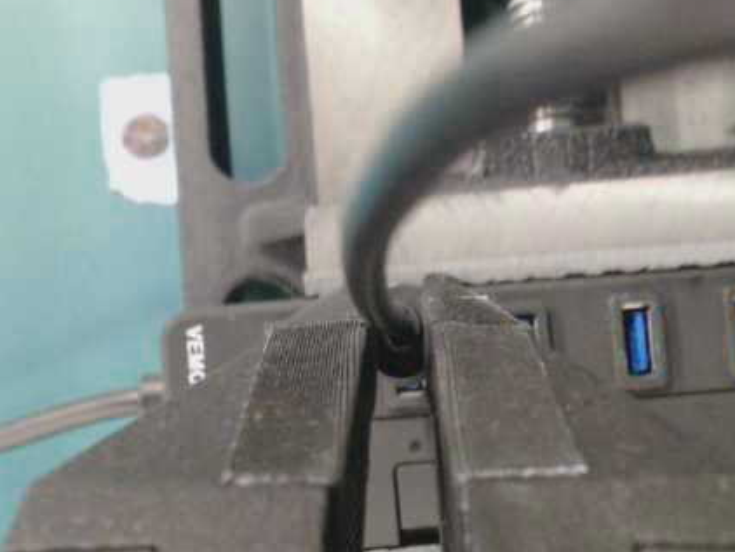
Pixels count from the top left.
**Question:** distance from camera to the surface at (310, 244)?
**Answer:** Close to 8.1 inches.

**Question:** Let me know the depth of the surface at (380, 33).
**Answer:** The camera is 9.3 inches from the surface at (380, 33).

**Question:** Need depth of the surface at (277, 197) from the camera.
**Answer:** It's roughly 9.9 inches from the lens.

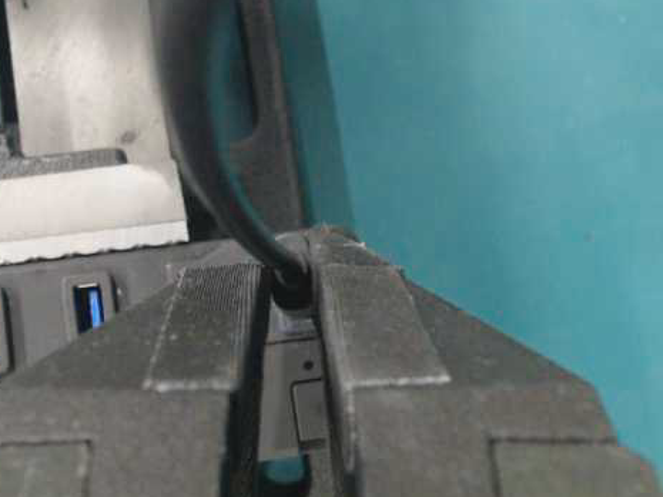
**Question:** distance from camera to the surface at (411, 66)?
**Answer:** Close to 10.1 inches.

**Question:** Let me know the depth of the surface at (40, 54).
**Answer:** The camera is 8.4 inches from the surface at (40, 54).

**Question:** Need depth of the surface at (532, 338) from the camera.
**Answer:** It's roughly 9.8 inches from the lens.

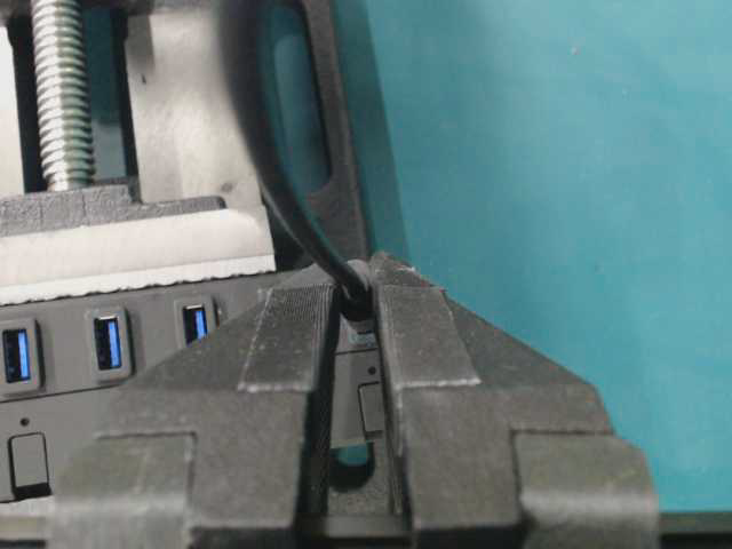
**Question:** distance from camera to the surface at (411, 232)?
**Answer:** Close to 9.8 inches.

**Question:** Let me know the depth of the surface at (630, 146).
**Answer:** The camera is 10.3 inches from the surface at (630, 146).

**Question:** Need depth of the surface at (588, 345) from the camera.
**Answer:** It's roughly 9.8 inches from the lens.

